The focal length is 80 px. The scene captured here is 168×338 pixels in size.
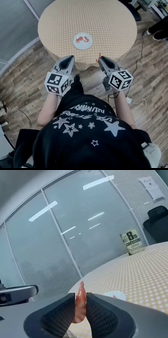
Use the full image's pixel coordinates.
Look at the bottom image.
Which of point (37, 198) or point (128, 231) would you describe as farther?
point (37, 198)

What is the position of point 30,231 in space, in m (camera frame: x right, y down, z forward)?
(-0.918, -0.382, 1.242)

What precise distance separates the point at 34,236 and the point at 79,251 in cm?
80.9

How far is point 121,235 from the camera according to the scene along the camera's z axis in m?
0.823

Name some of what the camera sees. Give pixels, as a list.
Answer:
- orange shrimp [80, 307]

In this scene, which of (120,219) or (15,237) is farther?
(15,237)

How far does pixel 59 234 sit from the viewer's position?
3.914 feet

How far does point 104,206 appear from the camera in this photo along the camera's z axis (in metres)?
1.104

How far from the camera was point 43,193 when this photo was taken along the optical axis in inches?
46.31

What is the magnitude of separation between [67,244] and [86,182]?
3.549ft

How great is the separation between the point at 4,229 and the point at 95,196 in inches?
76.42

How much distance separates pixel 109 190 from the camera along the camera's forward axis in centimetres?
107.7

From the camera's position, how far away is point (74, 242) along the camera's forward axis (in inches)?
46.46

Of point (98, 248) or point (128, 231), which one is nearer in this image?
point (128, 231)

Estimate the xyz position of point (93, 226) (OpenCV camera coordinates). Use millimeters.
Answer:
(130, -385, 1140)

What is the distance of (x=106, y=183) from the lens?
107.2cm

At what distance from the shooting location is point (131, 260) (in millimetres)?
668

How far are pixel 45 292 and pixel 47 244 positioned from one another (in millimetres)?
833
